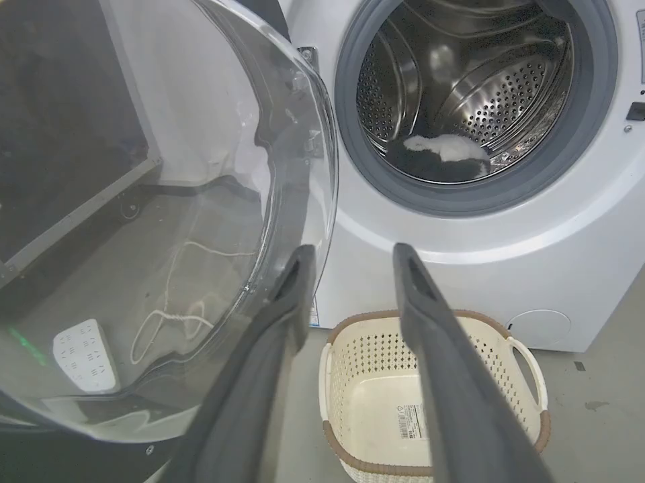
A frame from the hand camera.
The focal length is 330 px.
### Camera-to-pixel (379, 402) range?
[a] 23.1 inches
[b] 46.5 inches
[a] 23.1 inches

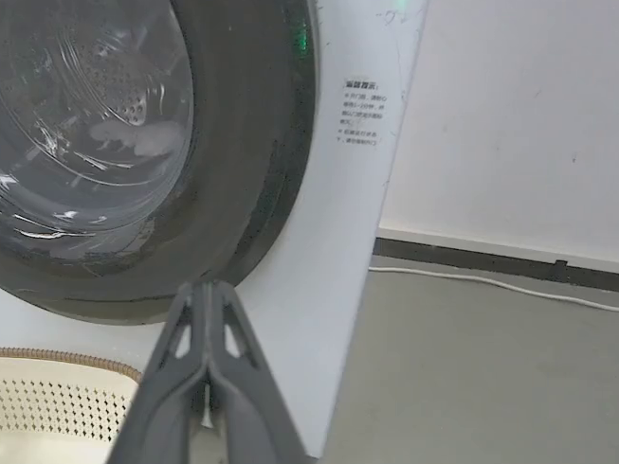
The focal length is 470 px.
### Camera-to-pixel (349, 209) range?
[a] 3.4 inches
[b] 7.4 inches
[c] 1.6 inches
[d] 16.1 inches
[d] 16.1 inches

